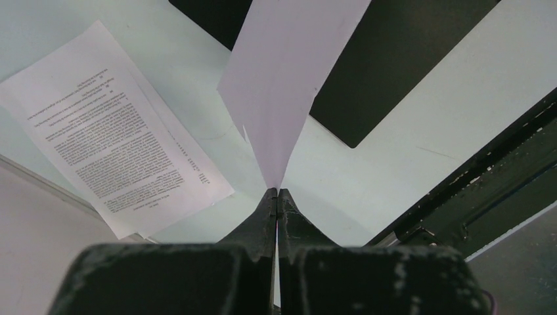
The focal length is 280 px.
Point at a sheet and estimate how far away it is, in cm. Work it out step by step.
Pixel: (128, 155)
Endpoints: (46, 57), (176, 221)
Size in pixels = √((176 − 46)² + (221 − 57)²) = 209 px
Real size ≈ 30.4 cm
Distance from the camera = focal length × real size / size in pixels = 280 × 30.4 / 209 = 40.7 cm
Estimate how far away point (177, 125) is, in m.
0.412
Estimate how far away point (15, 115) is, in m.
0.420
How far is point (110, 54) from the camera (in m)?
0.373
